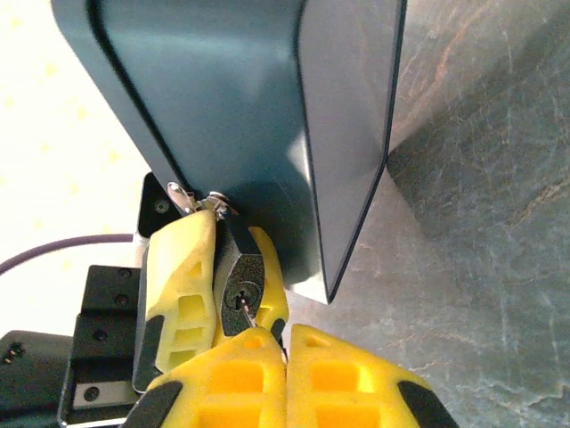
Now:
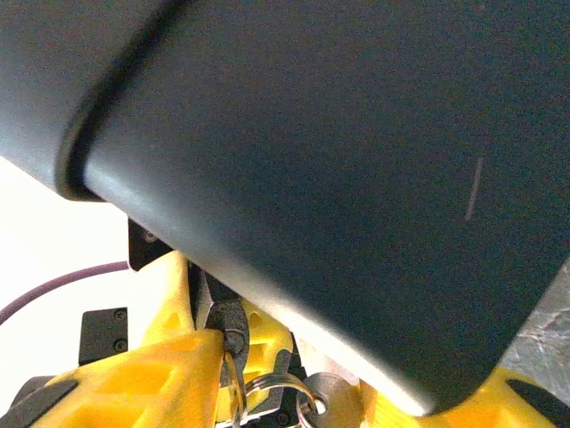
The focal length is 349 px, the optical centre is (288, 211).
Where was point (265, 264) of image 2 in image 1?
moved
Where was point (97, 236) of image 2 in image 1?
[88, 208]
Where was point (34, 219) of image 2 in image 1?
[25, 183]
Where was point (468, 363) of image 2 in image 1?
on the gripper
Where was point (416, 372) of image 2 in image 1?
on the gripper
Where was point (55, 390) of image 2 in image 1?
on the gripper
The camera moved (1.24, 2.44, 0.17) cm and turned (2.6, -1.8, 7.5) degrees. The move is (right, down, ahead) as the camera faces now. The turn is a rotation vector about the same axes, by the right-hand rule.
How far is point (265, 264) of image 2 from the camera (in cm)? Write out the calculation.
Same point in image 1: it moved, so can't triangulate
Depth by eye ≈ 5.1 cm
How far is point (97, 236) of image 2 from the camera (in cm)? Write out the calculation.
Same point in image 1: (88, 208)
Lens distortion: small
Without the rotation = (88, 208) rotated by (-2.6, 1.8, -7.5) degrees = (104, 249)
Disparity in y = 249 - 236 = 13 px
Pixels from centre = 249 - 211 = 38 px
Depth = (focal length · move down - pixels from centre · move ahead) / disparity = (349 · 2.44 - 38 · 0.17) / 13 = (851.56 - 6.46) / 13 = 845.1 / 13 = 65.0 cm
